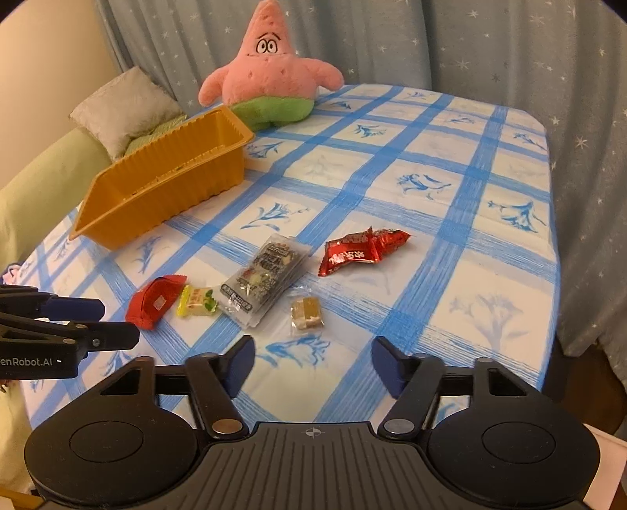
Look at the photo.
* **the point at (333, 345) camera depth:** 0.20 meters.
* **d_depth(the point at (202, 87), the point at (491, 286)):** 0.22 meters.
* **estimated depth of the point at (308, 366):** 0.19 meters.
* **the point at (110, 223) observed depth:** 0.30 meters.
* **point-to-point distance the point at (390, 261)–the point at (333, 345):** 0.09 meters.
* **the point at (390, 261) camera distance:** 0.24 meters.
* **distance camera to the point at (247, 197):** 0.35 meters.
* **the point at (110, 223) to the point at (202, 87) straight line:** 0.30 meters.
